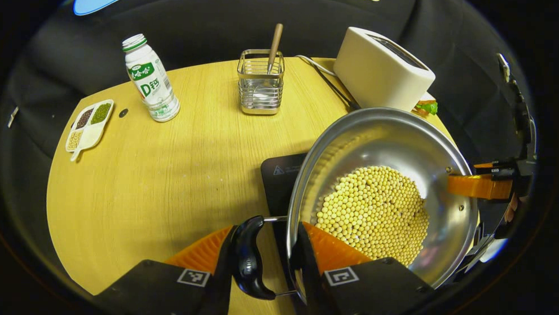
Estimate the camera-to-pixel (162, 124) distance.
About 29.8 cm
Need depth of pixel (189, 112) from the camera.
About 31.9 cm
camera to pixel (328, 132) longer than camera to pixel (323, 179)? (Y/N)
N
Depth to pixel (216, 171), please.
About 26.2 cm
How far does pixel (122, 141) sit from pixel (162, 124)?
About 10.4 cm
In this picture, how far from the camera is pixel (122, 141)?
About 26.6 cm
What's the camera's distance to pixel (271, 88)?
About 27.0 cm
